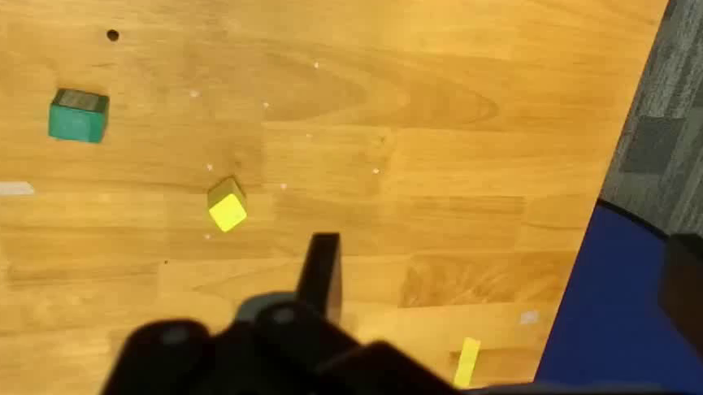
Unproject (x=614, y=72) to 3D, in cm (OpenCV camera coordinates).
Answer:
(28.2, -13.4, 62.3)

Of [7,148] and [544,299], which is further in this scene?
[544,299]

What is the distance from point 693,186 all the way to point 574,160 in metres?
1.400

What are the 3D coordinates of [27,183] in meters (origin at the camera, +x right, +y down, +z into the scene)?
(-0.291, -0.012, 0.565)

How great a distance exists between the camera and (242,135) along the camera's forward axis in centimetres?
58.0

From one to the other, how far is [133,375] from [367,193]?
54.0 cm

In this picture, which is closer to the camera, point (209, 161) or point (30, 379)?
point (209, 161)

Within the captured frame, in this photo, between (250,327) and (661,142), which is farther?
(661,142)

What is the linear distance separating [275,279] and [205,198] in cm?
12.3

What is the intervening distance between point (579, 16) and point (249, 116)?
1.119 ft

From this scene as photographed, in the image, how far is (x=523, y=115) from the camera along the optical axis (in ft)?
2.055

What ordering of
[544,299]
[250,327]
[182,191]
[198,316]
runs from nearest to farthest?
[250,327] → [182,191] → [198,316] → [544,299]

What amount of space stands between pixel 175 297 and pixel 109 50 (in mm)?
263

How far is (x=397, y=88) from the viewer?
58.7 cm

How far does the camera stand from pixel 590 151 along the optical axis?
2.177ft

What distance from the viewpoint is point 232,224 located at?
1.892 feet

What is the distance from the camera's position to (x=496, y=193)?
2.188 feet

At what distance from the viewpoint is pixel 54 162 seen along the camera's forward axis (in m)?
0.561

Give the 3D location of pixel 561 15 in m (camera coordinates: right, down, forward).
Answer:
(0.210, -0.182, 0.582)

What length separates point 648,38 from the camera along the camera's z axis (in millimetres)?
611

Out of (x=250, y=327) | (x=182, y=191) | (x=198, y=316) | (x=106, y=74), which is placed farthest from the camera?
(x=198, y=316)

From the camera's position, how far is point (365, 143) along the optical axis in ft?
1.994

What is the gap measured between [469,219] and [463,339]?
17.9cm
